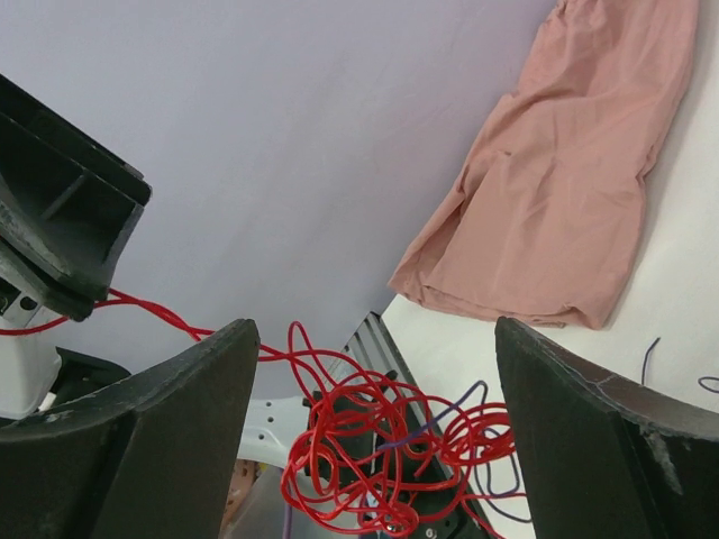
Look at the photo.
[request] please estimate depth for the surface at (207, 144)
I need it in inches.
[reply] 26
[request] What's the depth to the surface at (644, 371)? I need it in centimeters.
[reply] 38
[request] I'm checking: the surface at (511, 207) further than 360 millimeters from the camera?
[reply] Yes.
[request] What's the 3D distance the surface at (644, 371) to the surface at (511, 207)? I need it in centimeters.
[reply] 28
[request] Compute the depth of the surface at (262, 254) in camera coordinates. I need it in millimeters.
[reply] 746
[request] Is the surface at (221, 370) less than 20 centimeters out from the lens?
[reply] Yes.
